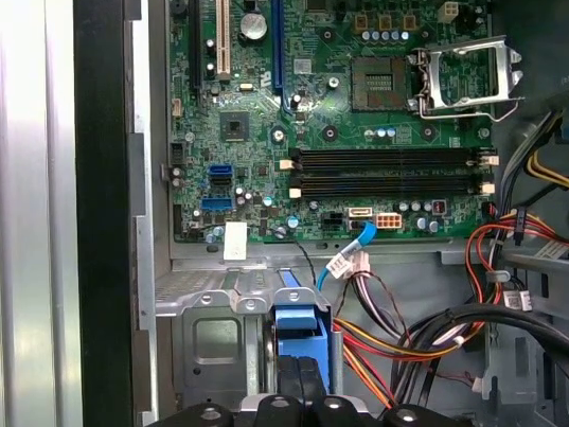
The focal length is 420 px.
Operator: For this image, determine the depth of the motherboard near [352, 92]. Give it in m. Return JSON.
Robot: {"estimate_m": 0.323}
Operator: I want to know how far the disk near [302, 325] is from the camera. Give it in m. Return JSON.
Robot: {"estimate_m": 0.171}
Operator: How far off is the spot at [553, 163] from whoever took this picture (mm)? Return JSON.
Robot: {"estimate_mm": 345}
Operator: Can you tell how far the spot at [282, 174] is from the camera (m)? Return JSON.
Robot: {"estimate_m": 0.319}
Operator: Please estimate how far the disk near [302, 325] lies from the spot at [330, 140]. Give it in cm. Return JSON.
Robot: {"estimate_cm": 18.3}
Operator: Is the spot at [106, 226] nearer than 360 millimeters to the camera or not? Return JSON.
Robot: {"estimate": true}
